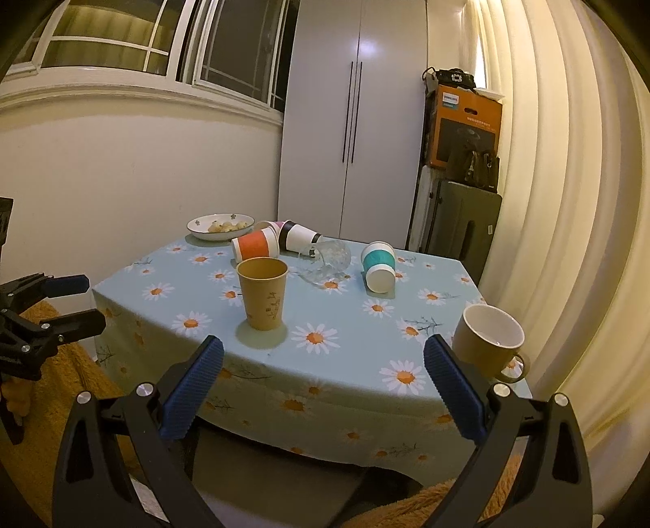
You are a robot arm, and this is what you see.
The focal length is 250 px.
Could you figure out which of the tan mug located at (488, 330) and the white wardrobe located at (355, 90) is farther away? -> The white wardrobe lies farther out.
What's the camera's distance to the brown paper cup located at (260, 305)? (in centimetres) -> Maybe 31.5 cm.
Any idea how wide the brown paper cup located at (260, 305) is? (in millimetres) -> About 57 mm.
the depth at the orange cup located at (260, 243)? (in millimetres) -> Estimated at 509 mm.
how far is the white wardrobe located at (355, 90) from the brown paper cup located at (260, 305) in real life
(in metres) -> roughly 1.724 m
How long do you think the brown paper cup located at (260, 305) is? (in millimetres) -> It measures roughly 103 mm.
